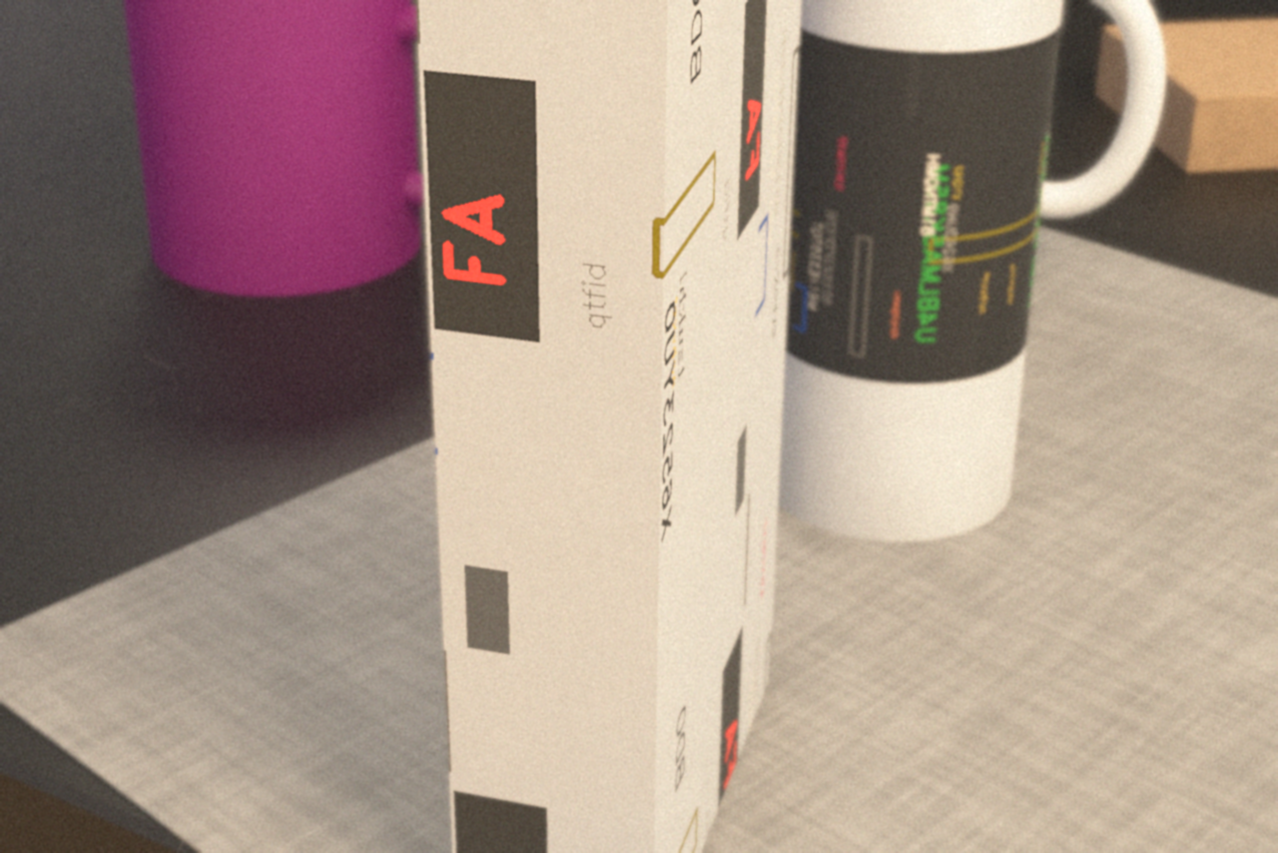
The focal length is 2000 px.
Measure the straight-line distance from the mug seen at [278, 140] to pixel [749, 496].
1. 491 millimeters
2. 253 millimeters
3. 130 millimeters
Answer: 2
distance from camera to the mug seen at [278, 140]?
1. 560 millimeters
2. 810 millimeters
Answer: 1
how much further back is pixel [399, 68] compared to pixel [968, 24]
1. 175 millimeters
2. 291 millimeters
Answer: 1
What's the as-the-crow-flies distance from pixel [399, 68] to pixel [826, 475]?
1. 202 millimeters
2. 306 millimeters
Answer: 1
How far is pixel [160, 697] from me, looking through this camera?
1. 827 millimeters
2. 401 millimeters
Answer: 2
